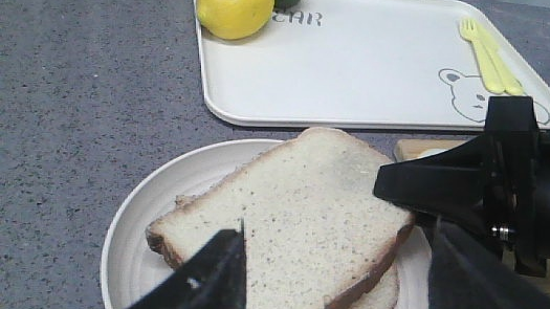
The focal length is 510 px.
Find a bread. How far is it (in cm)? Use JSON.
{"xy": [325, 240], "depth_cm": 28.5}
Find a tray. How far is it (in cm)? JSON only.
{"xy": [357, 57], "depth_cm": 54.4}
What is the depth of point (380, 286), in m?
0.315
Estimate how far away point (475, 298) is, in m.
0.088
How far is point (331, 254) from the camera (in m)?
0.280
